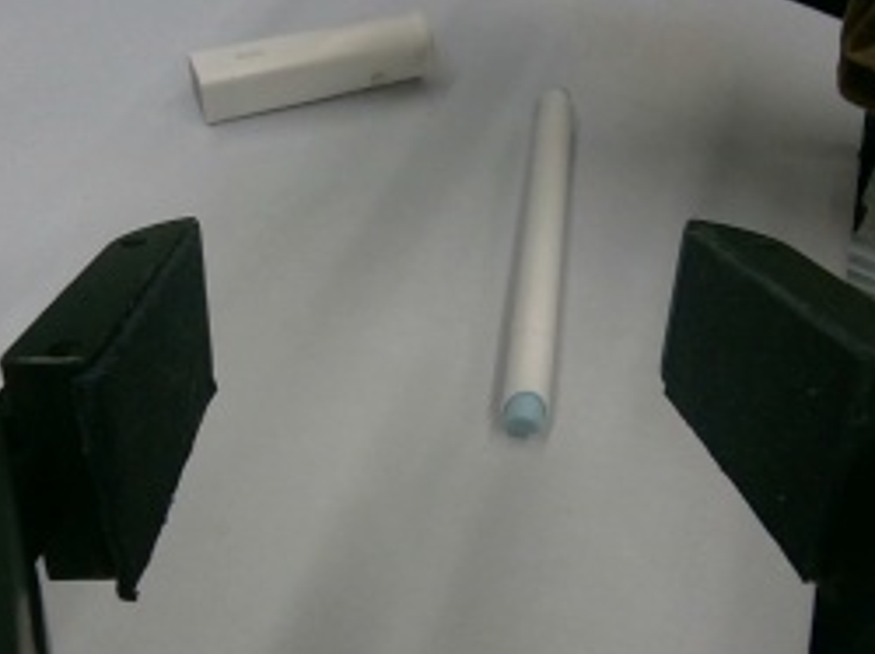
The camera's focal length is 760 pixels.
* **object length the block at (309, 61):** 9.0 cm
* **the block at (309, 61) range from camera:** 27.1 cm
* **the block at (309, 61) real width:** 2.3 cm
* **3D dist the block at (309, 61) to the silver pen at (537, 264):** 11.0 cm
